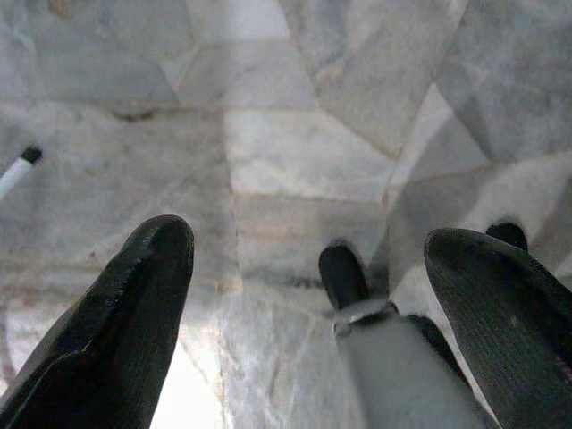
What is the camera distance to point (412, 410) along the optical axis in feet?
0.56

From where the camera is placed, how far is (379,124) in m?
0.62

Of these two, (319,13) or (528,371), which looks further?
(319,13)

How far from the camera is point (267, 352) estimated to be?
63.7 cm

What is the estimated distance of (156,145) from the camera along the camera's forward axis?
66.0 centimetres

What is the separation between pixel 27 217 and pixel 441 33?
0.83 meters

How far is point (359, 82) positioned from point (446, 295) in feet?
1.94

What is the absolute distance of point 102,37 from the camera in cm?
66.7

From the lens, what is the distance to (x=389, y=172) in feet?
2.04

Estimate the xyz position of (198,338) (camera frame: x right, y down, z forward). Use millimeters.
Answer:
(-163, 226, 651)

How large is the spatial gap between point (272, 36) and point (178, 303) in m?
0.64

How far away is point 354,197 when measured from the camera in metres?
0.63

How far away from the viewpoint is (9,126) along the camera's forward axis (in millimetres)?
687

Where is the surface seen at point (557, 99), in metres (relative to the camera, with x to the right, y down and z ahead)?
(0.444, -0.189, 0.593)

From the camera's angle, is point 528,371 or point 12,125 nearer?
point 528,371

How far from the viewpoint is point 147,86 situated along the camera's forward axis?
660 millimetres

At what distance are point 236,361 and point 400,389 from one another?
0.51 m

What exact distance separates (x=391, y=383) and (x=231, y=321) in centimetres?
48.7

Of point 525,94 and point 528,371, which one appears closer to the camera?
point 528,371

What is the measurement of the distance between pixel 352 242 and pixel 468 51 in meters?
0.38

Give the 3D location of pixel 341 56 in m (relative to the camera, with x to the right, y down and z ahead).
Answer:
(0.091, -0.271, 0.622)
